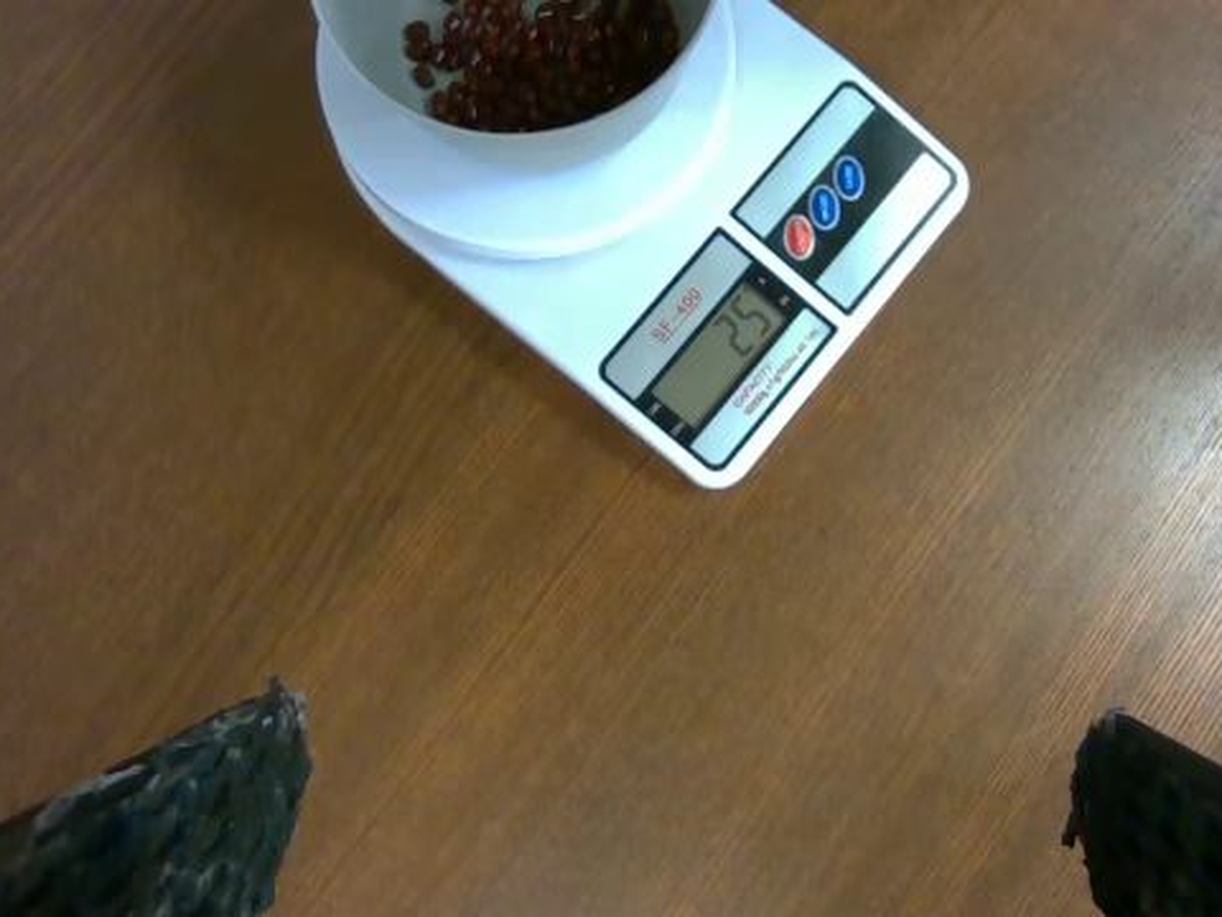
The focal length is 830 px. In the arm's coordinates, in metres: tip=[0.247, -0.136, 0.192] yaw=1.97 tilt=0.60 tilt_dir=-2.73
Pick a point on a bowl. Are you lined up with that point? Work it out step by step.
Bowl: pixel (530, 151)
Spot straight below the gripper: (706, 635)
Gap right in the picture: about -0.052 m
Gap up in the picture: about 0.144 m
Picture right, in the arm's axes = (cos(yaw), sin(yaw)) = (cos(1.97), sin(1.97)) = (-0.389, 0.921)
Picture up, in the arm's axes = (-sin(yaw), cos(yaw)) = (-0.921, -0.389)
Move = gap right * picture right + gap up * picture up = -0.052 * (-0.389, 0.921) + 0.144 * (-0.921, -0.389) = (-0.112, -0.104) m
Target = tip + move = (0.247, -0.136) + (-0.112, -0.104) = (0.135, -0.240) m
Length of the move = sqrt((-0.112)^2 + (-0.104)^2) = 0.153 m
Lined up (within 0.02 m)? 0.153 >= 0.02, so no
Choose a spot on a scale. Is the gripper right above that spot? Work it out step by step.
Scale: pixel (688, 263)
Spot straight below the gripper: (706, 635)
Gap right in the picture: about -0.007 m
Gap up in the picture: about 0.130 m
Picture right, in the arm's axes = (cos(yaw), sin(yaw)) = (cos(1.97), sin(1.97)) = (-0.389, 0.921)
Picture up, in the arm's axes = (-sin(yaw), cos(yaw)) = (-0.921, -0.389)
Move = gap right * picture right + gap up * picture up = -0.007 * (-0.389, 0.921) + 0.130 * (-0.921, -0.389) = (-0.117, -0.057) m
Target = tip + move = (0.247, -0.136) + (-0.117, -0.057) = (0.130, -0.193) m
Length of the move = sqrt((-0.117)^2 + (-0.057)^2) = 0.130 m
Lined up (within 0.02 m)? 0.130 >= 0.02, so no
